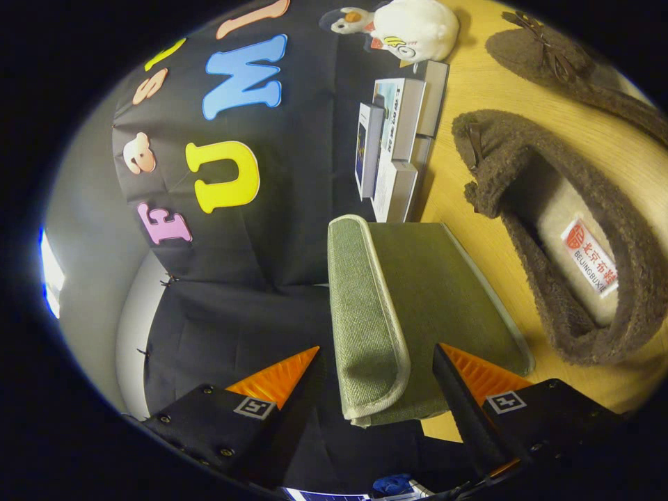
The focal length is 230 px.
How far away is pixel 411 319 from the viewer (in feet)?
0.617

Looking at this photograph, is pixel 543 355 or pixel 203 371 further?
pixel 203 371

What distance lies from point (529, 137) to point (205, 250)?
1279mm

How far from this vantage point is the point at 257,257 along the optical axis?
43.29 inches

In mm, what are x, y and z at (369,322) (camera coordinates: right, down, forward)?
(25, 63, 166)

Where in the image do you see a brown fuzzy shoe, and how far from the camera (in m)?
(518,160), 0.082 m

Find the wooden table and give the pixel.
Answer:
(476, 90)

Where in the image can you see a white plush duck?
[413, 28]

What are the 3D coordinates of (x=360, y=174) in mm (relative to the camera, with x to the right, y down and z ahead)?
(57, -212, 525)

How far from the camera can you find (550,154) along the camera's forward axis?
65mm

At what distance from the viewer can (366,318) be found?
17.0cm

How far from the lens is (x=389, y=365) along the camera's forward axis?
5.27 inches

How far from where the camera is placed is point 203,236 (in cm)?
101.1

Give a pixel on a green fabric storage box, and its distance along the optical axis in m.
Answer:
[435,291], 0.214 m

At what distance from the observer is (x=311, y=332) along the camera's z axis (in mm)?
925

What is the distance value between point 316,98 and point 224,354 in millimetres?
1173

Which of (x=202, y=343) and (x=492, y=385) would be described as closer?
(x=492, y=385)

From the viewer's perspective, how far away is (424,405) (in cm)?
11.7

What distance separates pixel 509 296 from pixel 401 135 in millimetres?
303

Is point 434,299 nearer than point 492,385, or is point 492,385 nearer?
point 492,385

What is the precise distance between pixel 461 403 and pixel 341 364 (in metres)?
0.094
